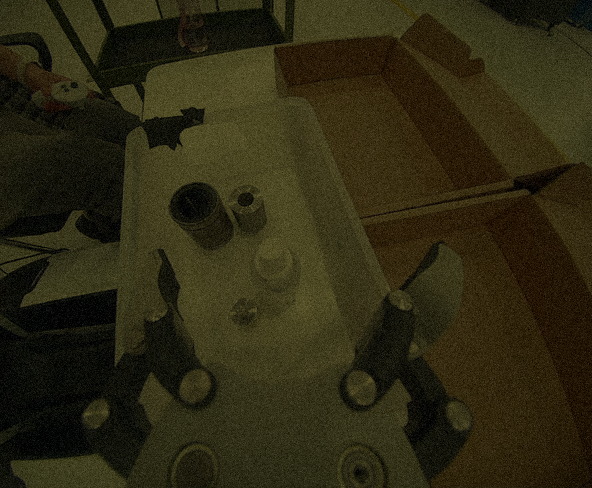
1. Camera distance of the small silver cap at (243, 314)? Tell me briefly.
Estimated at 0.202 m.
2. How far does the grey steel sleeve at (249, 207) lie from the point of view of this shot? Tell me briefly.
The grey steel sleeve at (249, 207) sits about 0.242 m away.
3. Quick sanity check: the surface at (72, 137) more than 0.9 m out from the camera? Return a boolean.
False
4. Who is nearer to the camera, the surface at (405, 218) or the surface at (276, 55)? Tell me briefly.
The surface at (405, 218) is nearer the lens.
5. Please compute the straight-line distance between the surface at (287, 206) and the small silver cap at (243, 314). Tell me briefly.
Estimated: 0.153 m.
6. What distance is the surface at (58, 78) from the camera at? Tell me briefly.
It's roughly 0.430 m from the lens.
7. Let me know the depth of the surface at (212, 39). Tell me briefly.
It's 0.828 m away.
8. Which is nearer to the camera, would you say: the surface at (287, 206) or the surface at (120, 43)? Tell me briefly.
The surface at (287, 206) is the nearer one.
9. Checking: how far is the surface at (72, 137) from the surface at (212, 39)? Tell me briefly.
That's roughly 0.722 m.
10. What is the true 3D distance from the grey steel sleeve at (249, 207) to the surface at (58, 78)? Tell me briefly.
About 0.577 m, straight-line.
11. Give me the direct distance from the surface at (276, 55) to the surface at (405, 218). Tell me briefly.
0.329 m or so.
